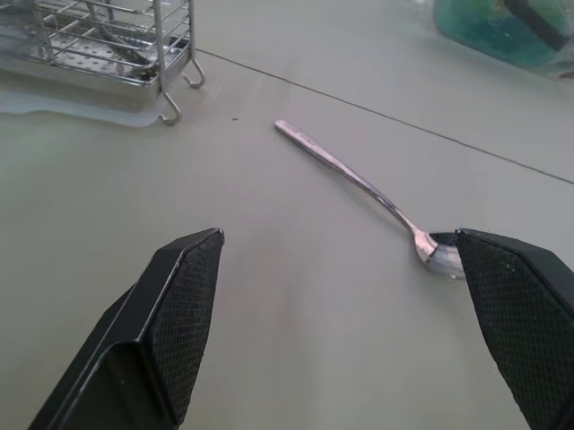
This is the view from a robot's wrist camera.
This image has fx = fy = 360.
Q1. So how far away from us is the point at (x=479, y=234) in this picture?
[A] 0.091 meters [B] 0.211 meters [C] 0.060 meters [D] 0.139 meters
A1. A

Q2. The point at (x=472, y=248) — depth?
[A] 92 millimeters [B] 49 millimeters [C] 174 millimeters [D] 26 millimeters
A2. A

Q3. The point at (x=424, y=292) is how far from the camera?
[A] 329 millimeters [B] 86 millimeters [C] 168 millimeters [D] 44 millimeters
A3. C

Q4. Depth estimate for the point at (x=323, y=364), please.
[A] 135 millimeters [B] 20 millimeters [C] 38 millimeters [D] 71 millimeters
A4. A

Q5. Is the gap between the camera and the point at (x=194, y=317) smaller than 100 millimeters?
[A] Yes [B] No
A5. A

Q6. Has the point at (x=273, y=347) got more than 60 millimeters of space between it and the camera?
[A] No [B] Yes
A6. B

